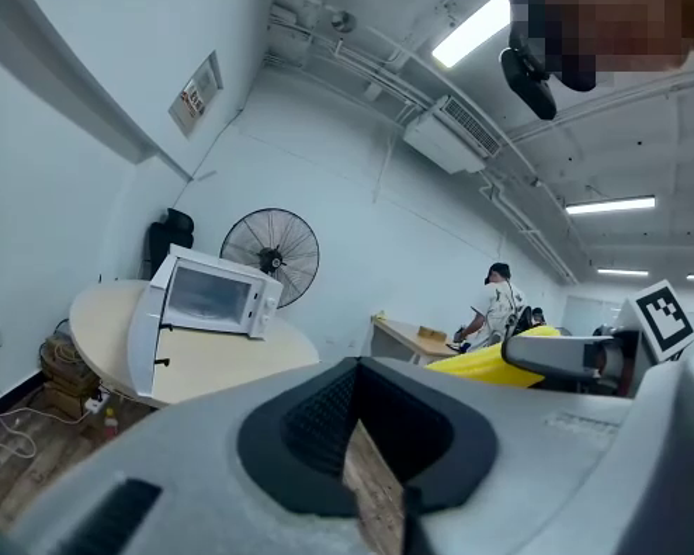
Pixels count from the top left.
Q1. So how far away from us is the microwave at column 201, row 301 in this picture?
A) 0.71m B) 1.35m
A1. A) 0.71m

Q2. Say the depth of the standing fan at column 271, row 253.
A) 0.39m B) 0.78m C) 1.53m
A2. C) 1.53m

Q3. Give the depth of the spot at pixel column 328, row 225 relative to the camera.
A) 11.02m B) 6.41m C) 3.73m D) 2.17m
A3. D) 2.17m

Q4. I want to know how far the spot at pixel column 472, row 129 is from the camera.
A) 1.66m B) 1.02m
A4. A) 1.66m

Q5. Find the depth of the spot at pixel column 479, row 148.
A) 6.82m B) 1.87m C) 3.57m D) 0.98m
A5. B) 1.87m

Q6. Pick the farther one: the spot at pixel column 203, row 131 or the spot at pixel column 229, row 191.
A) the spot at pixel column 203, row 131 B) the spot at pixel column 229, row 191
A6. B) the spot at pixel column 229, row 191

